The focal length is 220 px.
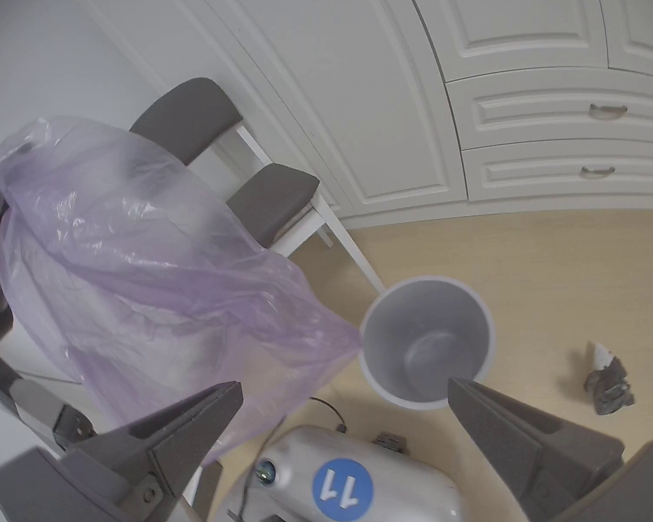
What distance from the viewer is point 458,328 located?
43.4 centimetres

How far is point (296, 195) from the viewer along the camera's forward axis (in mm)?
394

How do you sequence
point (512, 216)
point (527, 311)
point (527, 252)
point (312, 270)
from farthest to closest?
point (312, 270) → point (512, 216) → point (527, 252) → point (527, 311)

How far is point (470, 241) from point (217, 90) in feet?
2.858

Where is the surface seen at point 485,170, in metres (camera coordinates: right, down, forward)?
(0.434, -0.255, 0.509)

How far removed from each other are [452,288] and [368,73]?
500 mm

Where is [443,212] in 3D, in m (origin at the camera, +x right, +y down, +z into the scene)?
(0.396, -0.168, 0.697)

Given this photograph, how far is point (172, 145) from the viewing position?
524 millimetres

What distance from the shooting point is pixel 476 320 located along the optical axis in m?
0.325

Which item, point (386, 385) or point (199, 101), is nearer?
point (386, 385)

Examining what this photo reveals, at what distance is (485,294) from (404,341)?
25.8 cm

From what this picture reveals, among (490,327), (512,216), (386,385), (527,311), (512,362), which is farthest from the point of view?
(512,216)

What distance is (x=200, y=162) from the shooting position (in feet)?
3.032

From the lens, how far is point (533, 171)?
438mm

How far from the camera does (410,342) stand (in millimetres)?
520

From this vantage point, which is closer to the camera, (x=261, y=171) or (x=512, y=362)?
(x=512, y=362)

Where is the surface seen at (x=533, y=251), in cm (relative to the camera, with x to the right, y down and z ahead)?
(58.0, -3.4, 48.3)

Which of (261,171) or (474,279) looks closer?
(474,279)

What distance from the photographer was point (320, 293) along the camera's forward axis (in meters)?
0.831

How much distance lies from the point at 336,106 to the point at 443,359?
694mm

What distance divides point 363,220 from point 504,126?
57.4cm

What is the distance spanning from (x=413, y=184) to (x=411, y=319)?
1.371ft

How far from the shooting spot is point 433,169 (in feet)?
1.892
